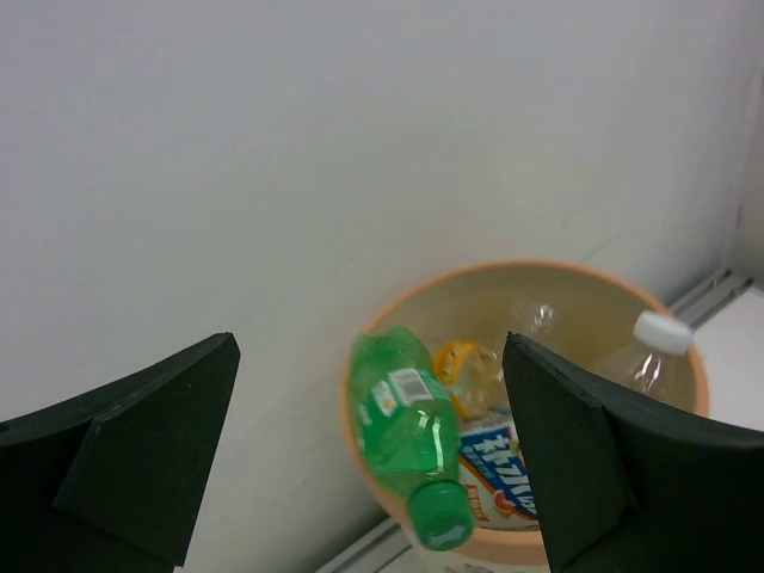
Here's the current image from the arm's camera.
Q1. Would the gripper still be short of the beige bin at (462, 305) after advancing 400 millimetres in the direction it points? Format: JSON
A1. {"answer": false}

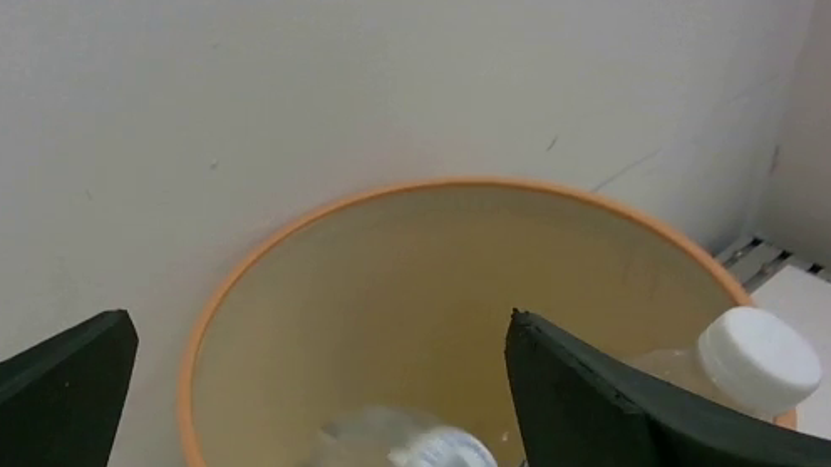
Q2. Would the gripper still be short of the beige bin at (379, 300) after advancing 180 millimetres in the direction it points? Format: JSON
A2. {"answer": false}

